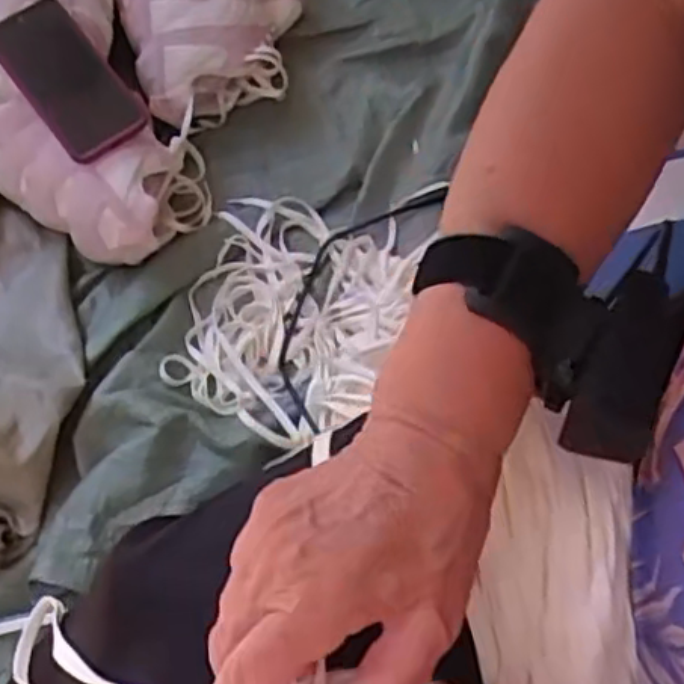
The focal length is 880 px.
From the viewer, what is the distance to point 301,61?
1007 mm

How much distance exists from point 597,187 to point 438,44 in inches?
28.74

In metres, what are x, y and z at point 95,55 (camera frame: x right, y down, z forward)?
(-0.245, -0.286, 0.849)

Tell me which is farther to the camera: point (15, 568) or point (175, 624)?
point (15, 568)

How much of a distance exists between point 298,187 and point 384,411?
2.058ft

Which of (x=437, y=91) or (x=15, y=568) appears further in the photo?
(x=437, y=91)

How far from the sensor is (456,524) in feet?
0.993

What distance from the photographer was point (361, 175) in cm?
92.6

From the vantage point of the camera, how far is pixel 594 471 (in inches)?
13.79

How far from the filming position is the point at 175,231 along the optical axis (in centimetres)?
88.6

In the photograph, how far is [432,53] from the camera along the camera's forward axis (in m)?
0.987

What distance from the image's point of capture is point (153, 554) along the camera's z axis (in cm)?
41.3

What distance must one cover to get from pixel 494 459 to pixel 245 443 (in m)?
0.463

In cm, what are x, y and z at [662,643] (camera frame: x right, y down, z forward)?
(12.1, 11.4, 34.8)

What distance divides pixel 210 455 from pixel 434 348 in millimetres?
465

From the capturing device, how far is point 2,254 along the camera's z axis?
0.872 m

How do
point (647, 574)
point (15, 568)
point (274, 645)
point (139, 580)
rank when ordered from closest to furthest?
point (274, 645) → point (647, 574) → point (139, 580) → point (15, 568)

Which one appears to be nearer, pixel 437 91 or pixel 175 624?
pixel 175 624

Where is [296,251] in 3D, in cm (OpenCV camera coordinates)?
(-4.6, -9.2, 88.9)

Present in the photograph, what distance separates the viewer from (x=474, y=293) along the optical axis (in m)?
0.310

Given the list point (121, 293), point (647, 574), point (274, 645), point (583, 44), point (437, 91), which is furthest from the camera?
point (437, 91)

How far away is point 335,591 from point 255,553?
0.036 meters

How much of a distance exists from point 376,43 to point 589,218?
75.7cm
